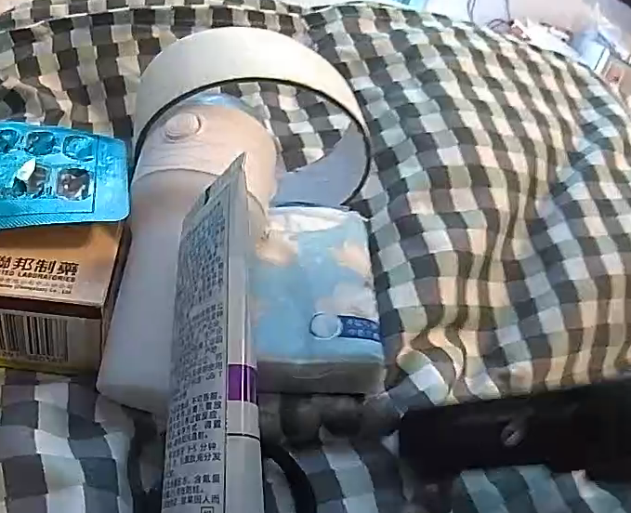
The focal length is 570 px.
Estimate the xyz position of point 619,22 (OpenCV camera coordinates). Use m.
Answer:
(1.103, -0.894, 1.744)

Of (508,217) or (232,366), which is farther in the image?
(508,217)

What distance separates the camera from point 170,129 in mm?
174

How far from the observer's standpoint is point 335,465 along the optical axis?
0.163m

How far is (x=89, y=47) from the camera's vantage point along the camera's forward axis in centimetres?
24.6

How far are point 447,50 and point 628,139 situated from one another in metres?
0.105

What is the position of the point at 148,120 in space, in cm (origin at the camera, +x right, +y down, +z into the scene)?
(-5.3, -4.7, 18.2)

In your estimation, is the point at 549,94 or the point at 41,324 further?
the point at 549,94

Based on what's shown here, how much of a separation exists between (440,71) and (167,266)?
185mm

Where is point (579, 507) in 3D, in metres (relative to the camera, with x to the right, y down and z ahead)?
(0.089, 0.074, 0.159)

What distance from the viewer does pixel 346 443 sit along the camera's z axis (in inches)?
6.66

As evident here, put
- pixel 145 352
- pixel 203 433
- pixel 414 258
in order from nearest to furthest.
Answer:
pixel 203 433, pixel 145 352, pixel 414 258

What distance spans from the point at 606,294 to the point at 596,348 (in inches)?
0.93

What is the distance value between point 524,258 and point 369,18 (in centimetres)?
14.8

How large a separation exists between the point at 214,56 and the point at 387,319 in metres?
0.109

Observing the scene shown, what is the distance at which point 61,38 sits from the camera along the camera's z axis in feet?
0.796

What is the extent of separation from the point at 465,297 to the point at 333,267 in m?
0.062

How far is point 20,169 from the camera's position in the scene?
175 millimetres

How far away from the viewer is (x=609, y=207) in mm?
243

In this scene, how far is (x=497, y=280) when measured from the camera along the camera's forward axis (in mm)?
234

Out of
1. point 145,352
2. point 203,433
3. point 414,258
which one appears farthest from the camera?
point 414,258

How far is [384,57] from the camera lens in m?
0.274
